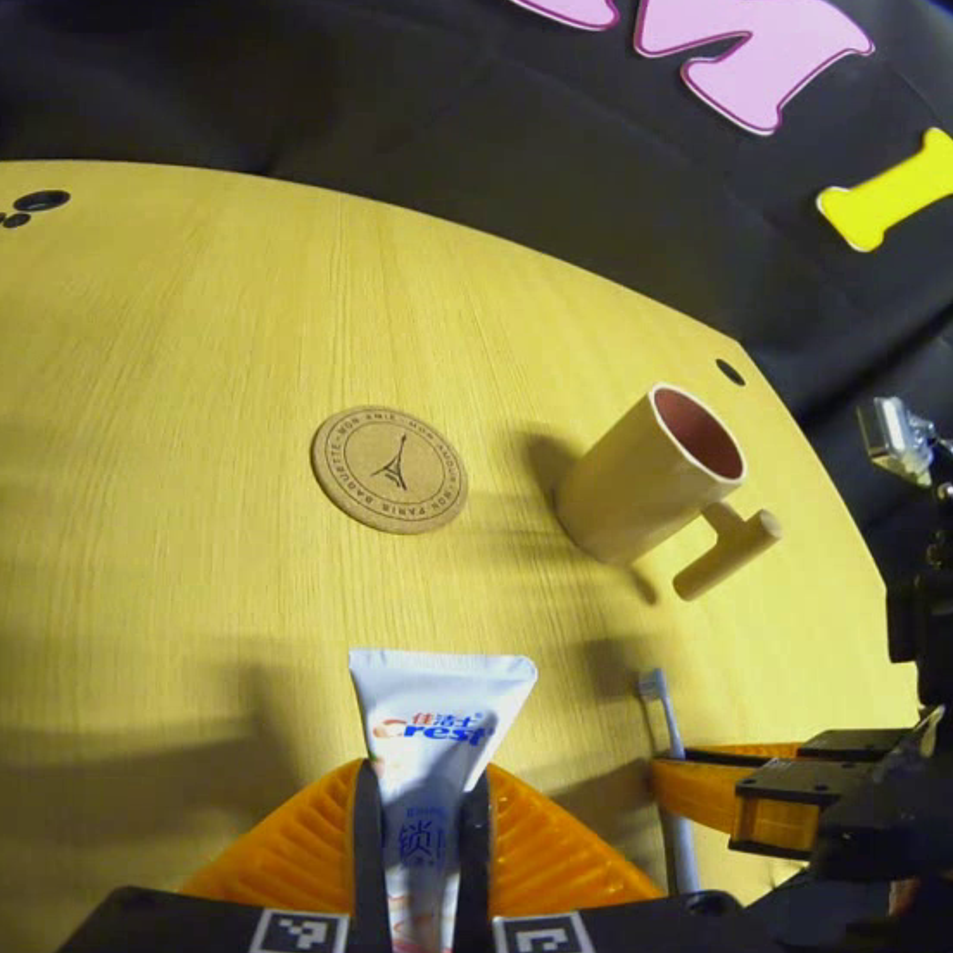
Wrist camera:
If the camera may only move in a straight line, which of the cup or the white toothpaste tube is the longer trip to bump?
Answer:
The cup
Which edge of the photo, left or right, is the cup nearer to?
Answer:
Right
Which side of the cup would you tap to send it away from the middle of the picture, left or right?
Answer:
Left
